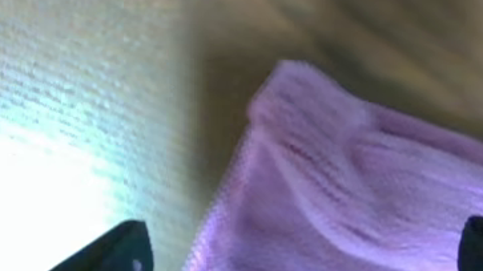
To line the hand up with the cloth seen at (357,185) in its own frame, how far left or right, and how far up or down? Right: 0.026 m, then down: 0.045 m.
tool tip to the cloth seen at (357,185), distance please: About 0.091 m.
